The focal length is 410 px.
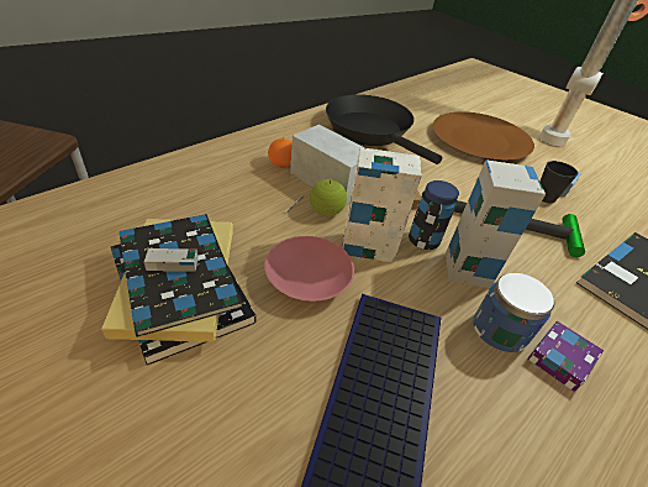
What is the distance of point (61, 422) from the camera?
482mm

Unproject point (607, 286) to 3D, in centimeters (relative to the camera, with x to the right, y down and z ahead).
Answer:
(49.8, 7.6, 74.7)

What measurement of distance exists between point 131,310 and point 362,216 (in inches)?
15.35

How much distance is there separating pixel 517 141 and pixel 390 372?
33.75 inches

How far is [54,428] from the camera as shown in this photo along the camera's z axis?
1.562 ft

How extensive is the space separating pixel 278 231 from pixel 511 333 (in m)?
0.432

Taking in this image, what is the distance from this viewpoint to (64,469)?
44.6 cm

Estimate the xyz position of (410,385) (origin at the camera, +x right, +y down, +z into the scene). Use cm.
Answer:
(11.7, 19.3, 55.9)

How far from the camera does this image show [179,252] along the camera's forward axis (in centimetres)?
61.2

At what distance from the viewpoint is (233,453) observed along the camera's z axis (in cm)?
48.2

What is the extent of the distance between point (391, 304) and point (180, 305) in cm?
32.8

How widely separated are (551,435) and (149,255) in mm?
610

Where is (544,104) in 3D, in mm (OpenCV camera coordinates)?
(723, -455, 1393)

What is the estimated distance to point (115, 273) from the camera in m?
0.665

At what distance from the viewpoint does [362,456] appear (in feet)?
1.580

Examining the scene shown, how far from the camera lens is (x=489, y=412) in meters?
0.562

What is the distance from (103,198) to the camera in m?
0.807
